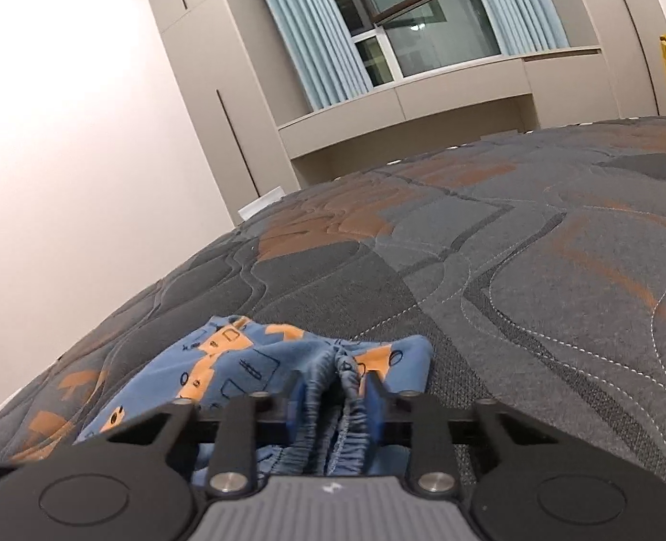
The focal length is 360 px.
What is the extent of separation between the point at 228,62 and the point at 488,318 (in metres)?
2.139

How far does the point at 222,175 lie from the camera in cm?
213.2

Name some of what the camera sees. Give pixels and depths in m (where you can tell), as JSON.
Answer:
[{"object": "bed", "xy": [544, 273], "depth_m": 0.256}, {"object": "pants", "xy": [214, 359]}, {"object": "waistband", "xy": [343, 421]}]

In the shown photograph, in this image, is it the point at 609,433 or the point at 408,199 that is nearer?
the point at 609,433

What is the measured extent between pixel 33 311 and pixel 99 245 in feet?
1.524

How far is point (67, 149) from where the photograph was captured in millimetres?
1302

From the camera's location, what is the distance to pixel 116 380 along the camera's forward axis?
1.195 ft

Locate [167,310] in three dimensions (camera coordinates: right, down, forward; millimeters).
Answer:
(-278, 64, 547)

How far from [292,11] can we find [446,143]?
1376 millimetres

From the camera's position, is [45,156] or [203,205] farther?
[203,205]

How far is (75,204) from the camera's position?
1.345 meters

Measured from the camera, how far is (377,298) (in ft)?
1.060

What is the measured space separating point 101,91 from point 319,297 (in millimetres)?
1962

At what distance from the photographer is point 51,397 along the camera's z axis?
14.21 inches

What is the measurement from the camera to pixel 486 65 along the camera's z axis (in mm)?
1386

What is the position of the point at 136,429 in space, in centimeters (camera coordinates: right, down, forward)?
(-5.0, 3.9, 7.4)

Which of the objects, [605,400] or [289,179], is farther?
[289,179]

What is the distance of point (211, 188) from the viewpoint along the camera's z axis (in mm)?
2141
